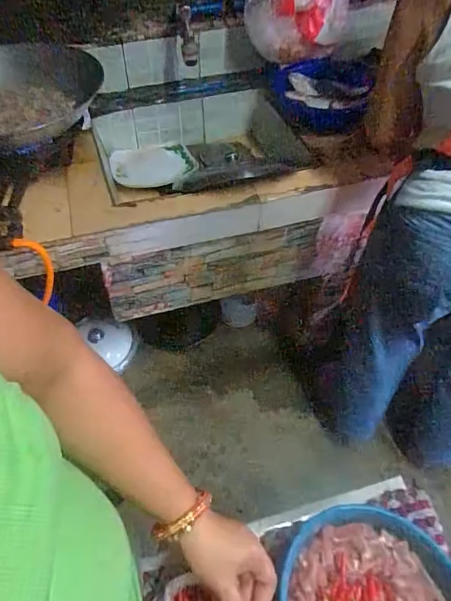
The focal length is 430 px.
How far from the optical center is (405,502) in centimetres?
64.5

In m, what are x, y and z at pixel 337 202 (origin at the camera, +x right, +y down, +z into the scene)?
(0.254, -0.227, 0.995)

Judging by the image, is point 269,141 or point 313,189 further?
point 269,141

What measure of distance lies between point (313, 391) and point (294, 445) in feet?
0.67

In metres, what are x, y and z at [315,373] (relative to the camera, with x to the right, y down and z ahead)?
(0.288, 0.230, 1.455)

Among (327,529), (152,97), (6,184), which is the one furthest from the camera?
(152,97)

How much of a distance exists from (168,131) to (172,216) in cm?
45.4

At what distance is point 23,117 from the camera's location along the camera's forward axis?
88.4 centimetres

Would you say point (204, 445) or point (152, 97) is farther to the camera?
point (204, 445)

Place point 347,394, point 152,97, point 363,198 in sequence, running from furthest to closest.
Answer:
point 347,394
point 152,97
point 363,198

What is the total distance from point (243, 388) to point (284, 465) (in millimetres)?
280

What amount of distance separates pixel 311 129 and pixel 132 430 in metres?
0.96

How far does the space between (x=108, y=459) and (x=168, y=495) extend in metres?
0.07

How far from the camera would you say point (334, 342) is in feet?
4.66

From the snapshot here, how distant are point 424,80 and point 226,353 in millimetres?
1109

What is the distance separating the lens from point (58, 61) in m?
0.93

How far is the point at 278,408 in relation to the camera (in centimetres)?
148.6

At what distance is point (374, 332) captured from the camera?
1.26 m

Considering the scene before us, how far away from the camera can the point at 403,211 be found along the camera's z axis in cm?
73.2

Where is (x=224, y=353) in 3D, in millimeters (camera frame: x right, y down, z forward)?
(-8, 186, 1571)

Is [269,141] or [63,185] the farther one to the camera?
[269,141]

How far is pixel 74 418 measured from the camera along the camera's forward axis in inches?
16.38

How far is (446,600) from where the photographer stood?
55.0 cm
